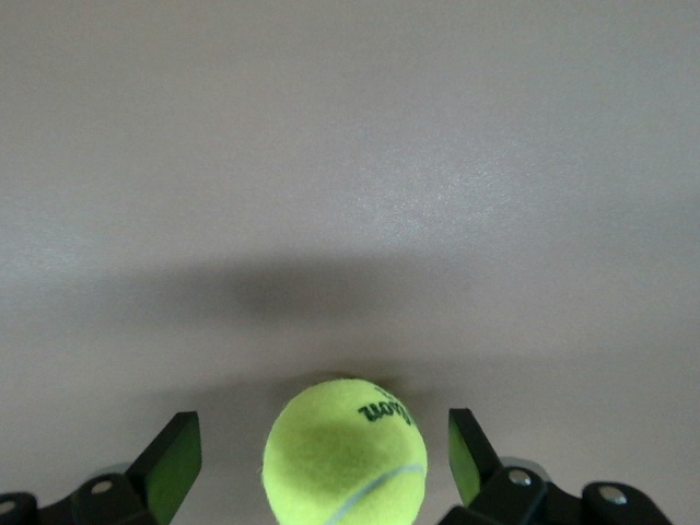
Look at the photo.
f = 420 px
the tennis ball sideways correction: 0.8 centimetres to the right.
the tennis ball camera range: 14.4 centimetres.
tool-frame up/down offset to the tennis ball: 0.4 centimetres down.
